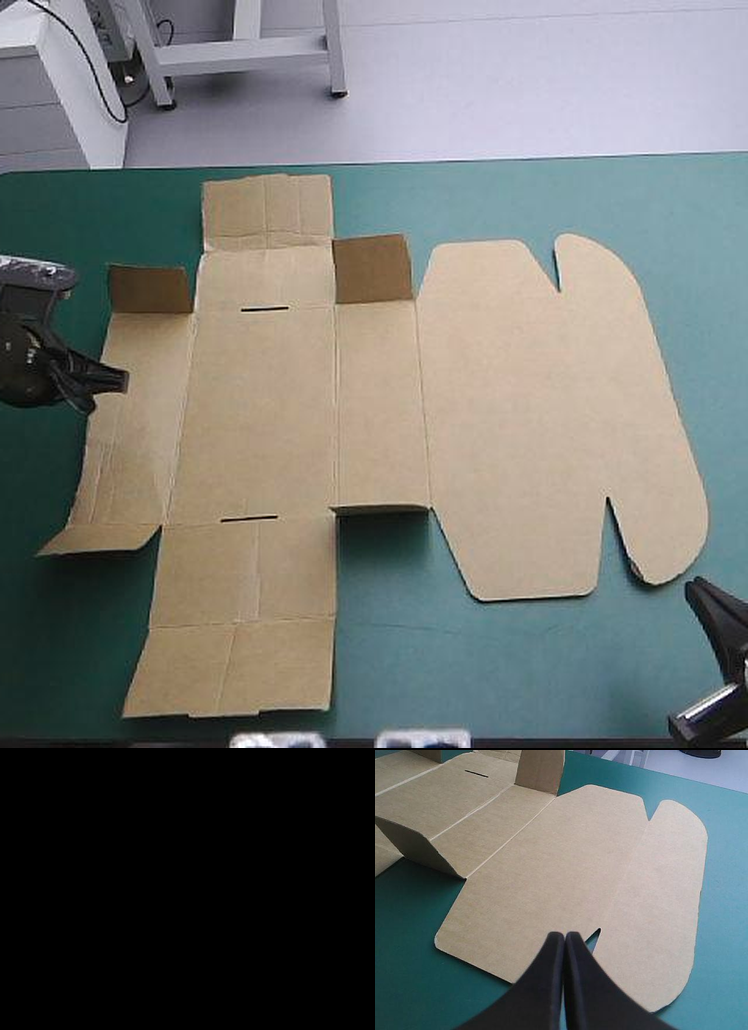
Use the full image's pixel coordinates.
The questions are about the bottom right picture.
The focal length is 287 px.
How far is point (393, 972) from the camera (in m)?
0.28
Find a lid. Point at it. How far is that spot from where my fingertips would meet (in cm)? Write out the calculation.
Where the fingertips would meet: at (563, 952), depth ≈ 12.2 cm
Lid: at (550, 867), depth ≈ 40.8 cm
Forward = object depth - fingertip depth = 40.8 - 12.2 = 28.6 cm
Right of the fingertips ≈ -1.6 cm
Down from the fingertips ≈ -4.6 cm
Total distance = √(forward² + right² + down²) = √(28.6² + (-1.6)² + (-4.6)²) = 29.0 cm
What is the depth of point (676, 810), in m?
0.56
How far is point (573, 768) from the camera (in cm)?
67.8
